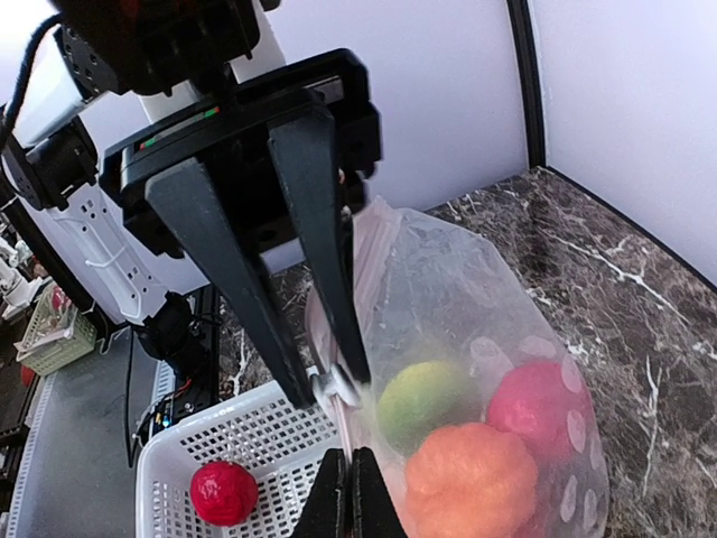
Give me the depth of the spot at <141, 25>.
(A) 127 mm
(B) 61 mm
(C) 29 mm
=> (B)
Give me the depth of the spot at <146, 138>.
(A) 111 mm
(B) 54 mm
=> (A)
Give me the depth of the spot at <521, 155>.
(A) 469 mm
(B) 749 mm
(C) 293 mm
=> (B)
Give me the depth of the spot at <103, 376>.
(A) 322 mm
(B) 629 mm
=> (B)
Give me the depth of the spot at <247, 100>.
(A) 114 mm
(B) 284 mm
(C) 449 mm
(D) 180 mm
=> (A)
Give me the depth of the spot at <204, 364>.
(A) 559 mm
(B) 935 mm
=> (A)
